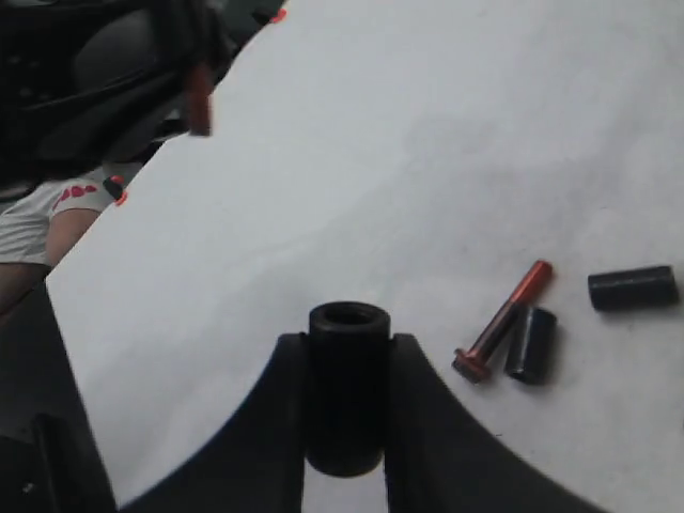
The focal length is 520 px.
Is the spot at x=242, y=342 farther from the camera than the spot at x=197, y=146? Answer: no
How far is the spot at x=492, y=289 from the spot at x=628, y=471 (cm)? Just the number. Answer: 10.7
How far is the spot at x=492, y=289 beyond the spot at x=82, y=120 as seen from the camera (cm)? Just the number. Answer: 13.6
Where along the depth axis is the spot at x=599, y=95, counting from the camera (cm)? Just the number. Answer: 32.1
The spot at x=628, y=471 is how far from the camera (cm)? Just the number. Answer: 21.0
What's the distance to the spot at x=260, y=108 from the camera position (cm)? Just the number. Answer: 56.1
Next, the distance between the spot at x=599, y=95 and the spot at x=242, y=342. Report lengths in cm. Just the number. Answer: 28.7
